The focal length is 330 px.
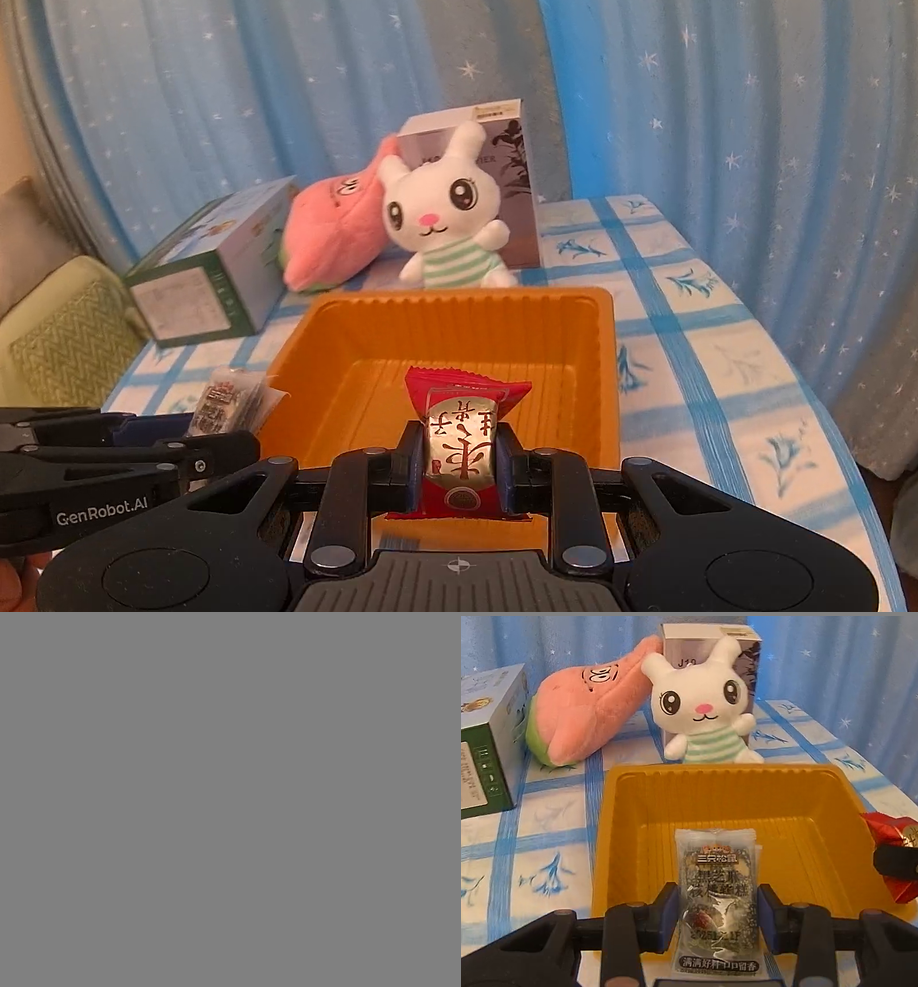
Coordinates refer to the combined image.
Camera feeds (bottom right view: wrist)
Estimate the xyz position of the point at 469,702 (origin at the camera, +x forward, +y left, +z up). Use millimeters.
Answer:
(373, 310, 139)

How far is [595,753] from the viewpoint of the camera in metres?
0.50

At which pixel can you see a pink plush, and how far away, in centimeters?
[586, 707], 41.7 centimeters

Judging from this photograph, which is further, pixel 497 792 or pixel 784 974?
pixel 497 792

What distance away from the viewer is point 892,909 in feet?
0.80

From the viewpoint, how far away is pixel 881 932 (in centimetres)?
7.4

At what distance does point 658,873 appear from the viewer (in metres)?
0.33

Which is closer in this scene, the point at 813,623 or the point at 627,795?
the point at 627,795

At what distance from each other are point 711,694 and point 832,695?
443mm

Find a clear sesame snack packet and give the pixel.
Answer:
(716, 885)

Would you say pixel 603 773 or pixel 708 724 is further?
pixel 603 773

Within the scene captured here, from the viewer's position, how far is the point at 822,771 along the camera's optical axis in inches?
14.43

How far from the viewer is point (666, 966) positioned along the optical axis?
0.25 m

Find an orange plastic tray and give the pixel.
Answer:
[821,814]

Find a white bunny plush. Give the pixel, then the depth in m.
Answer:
(704, 712), 0.381 m

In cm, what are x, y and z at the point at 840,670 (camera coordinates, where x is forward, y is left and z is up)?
(63.6, -32.7, 29.3)

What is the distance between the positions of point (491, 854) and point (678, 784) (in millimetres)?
237

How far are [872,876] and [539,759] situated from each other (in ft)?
1.48

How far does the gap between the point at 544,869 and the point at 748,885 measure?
0.852ft

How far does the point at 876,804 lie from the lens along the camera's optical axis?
0.42m

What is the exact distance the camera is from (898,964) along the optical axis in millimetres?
56
